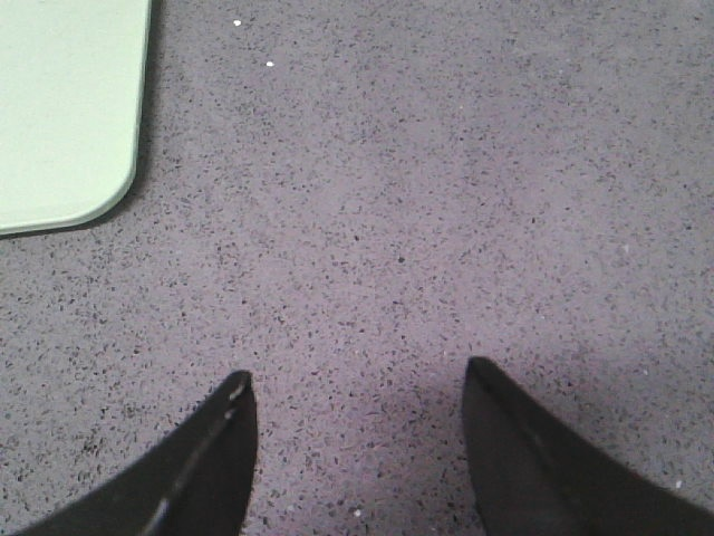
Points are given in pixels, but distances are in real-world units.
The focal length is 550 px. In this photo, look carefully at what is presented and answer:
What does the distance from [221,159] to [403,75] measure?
0.12 m

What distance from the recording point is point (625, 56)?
1.125 ft

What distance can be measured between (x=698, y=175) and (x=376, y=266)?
0.593ft

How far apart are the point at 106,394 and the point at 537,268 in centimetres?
21.6

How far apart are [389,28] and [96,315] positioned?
9.98 inches

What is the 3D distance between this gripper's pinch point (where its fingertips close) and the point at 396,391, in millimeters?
138

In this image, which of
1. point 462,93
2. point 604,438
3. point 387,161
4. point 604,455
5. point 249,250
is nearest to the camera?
point 604,455

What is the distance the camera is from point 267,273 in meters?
0.28

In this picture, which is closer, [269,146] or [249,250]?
[249,250]

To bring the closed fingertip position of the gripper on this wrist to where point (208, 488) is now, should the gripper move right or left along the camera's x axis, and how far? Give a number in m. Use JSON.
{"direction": "left", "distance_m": 0.024}

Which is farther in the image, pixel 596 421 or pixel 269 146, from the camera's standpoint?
pixel 269 146

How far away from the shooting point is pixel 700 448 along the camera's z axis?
0.761 ft

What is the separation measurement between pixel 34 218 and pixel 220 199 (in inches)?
3.79

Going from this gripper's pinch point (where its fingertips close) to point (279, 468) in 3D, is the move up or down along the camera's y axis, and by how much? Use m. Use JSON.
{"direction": "down", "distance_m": 0.060}

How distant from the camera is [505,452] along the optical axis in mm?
88

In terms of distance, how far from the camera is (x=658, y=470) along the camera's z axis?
229 millimetres

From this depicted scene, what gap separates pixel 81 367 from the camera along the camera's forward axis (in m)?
0.27

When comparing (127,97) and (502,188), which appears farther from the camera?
(127,97)

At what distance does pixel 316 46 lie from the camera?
36.3 cm

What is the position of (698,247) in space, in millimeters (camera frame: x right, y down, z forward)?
(173, -4, 277)

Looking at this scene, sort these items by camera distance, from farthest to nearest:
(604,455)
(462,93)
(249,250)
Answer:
1. (462,93)
2. (249,250)
3. (604,455)

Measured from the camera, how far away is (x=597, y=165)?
304mm

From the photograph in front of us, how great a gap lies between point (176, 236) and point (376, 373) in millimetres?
131

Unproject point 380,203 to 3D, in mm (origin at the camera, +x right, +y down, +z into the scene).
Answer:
(15, -28, 300)

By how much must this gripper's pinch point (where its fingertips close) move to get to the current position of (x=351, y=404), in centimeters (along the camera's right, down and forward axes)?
(-0.4, 3.6, 13.2)

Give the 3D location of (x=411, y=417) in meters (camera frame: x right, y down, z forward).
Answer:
(0.025, 0.072, 0.245)

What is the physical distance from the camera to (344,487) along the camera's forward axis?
232 millimetres
